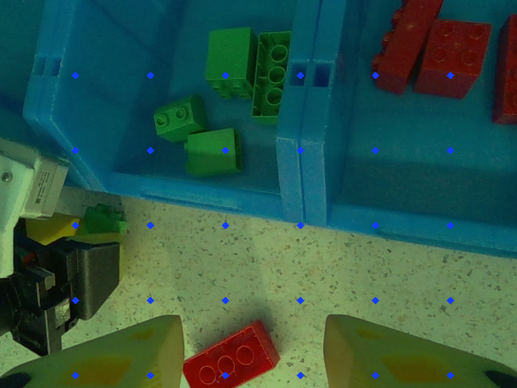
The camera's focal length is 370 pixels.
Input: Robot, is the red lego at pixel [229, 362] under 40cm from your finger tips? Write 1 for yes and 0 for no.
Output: 1
